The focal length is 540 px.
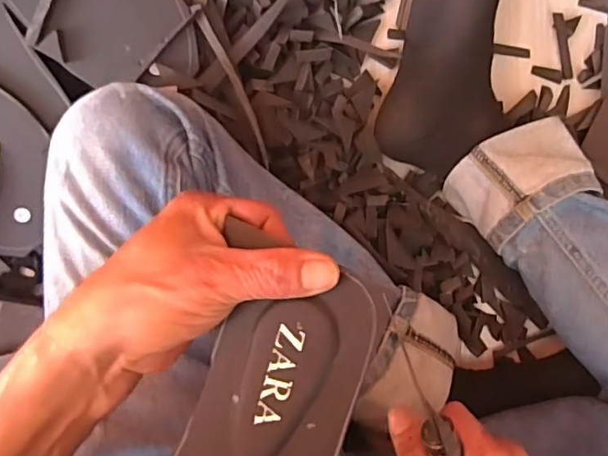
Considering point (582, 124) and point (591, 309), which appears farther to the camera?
point (582, 124)

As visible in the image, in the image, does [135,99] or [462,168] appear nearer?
[135,99]

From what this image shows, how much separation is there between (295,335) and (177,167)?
17.4cm

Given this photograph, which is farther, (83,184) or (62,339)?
(83,184)

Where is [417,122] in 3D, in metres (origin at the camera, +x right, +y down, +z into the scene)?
(0.100, -0.092, 0.451)

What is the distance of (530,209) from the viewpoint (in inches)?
16.52

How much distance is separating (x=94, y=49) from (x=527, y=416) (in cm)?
45.3

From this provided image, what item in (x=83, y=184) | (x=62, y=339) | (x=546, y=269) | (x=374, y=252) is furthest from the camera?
(x=374, y=252)

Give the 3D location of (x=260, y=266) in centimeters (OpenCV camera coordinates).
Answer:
(-1.7, 1.7, 24.8)

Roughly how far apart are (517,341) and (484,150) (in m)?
0.197

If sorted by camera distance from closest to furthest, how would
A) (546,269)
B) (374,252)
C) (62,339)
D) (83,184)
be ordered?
(62,339) < (83,184) < (546,269) < (374,252)

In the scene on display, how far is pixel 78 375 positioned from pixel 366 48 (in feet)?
1.139

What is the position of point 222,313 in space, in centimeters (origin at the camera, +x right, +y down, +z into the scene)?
(-3.4, 3.8, 25.6)

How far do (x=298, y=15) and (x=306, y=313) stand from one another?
316mm

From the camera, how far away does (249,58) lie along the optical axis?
1.539ft

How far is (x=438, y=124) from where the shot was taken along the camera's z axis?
453mm

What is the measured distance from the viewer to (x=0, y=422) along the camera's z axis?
0.848 feet

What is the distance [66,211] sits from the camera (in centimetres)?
37.8

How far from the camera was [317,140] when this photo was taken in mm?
478

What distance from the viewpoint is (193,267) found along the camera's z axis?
24.8cm

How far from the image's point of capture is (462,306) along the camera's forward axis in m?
0.496

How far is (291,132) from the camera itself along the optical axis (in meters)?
0.473
